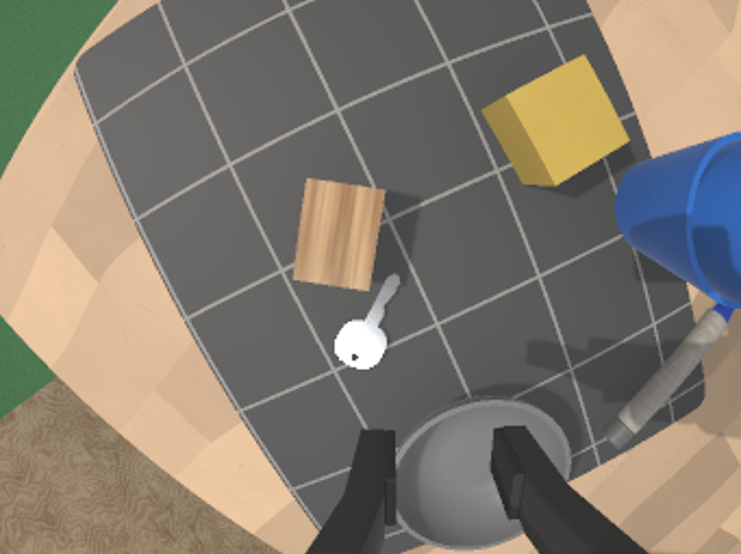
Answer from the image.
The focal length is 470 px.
How should I move — left/right, up/down — so the gripper aims at the block @ 557,124? Report lengths in millimeters.
Slide 56 millimeters right and 92 millimeters up.
How should I move — left/right, up/down — so the gripper aims at the cup? Report lengths in millimeters.
Slide 162 millimeters right and 59 millimeters up.
How should I move — left/right, up/down — so the gripper aims at the bowl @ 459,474? Report lengths in millimeters.
Slide 28 millimeters right and 93 millimeters down.
How should I move — left/right, up/down — so the gripper aims at the block @ 337,233? Report lengths in millimeters.
Slide 35 millimeters left and 46 millimeters up.
How should I move — left/right, up/down — so the gripper aims at point 337,74? Report lengths in millimeters.
Slide 37 millimeters left and 120 millimeters up.
How should I move — left/right, up/down — so the gripper aims at point 329,51? Report lengths in millimeters.
Slide 42 millimeters left and 133 millimeters up.
Is the marker sitting left or right of the fingertips?
Looks like right.
